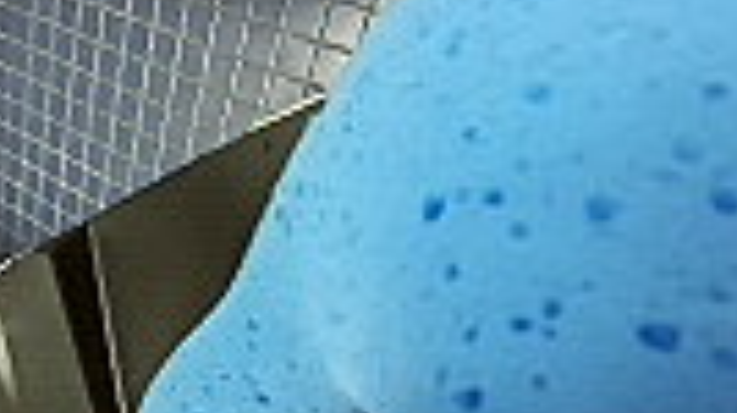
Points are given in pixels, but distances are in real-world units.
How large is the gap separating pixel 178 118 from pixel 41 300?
1.102ft

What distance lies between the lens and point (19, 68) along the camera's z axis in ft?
2.620

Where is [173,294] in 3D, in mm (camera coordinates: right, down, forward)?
(-176, 79, 417)

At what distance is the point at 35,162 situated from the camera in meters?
0.832

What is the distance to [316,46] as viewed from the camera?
0.605 meters

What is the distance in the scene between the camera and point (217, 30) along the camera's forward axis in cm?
64.8

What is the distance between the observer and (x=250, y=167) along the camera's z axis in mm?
324

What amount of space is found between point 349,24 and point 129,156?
1.362ft

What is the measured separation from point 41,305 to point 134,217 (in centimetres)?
13.4

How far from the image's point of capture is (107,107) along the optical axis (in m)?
0.738

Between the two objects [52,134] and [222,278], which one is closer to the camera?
[222,278]

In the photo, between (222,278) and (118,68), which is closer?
(222,278)

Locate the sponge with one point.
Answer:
[541,206]

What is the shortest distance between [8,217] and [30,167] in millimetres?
145

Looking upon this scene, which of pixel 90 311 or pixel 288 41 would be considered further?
pixel 288 41

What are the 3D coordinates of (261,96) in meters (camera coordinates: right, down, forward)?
(-0.146, -0.149, 0.645)

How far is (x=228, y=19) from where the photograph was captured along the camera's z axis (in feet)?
2.097

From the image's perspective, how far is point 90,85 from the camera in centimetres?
74.3
